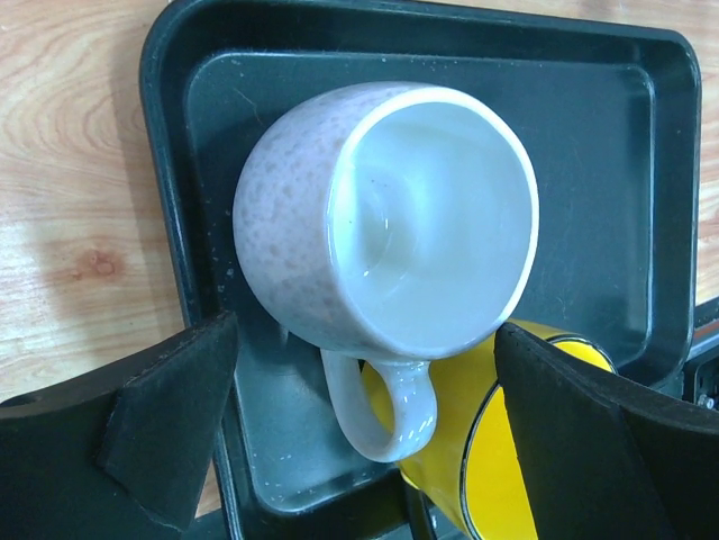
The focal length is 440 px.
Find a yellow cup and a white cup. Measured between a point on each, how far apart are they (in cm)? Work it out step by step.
Yellow cup: pixel (467, 471), depth ≈ 15.4 cm
White cup: pixel (385, 216), depth ≈ 18.9 cm
Difference across the image ≈ 9.8 cm
Depth difference = 18.9 − 15.4 = 3.5 cm
Total distance = √(difference across the image² + depth difference²) = √(9.8² + 3.5²) = 10.4 cm
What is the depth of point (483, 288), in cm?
15.3
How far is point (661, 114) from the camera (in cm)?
30.6
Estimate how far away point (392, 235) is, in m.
0.189
